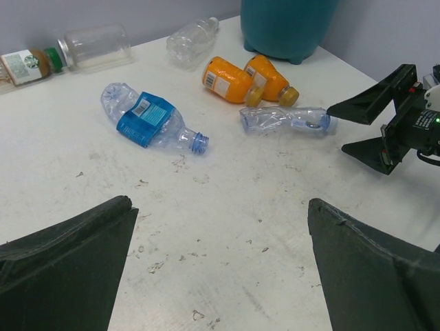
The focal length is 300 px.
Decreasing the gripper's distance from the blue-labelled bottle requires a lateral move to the left.
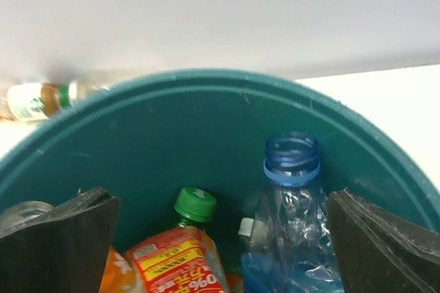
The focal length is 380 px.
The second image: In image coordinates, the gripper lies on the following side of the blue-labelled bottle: left.
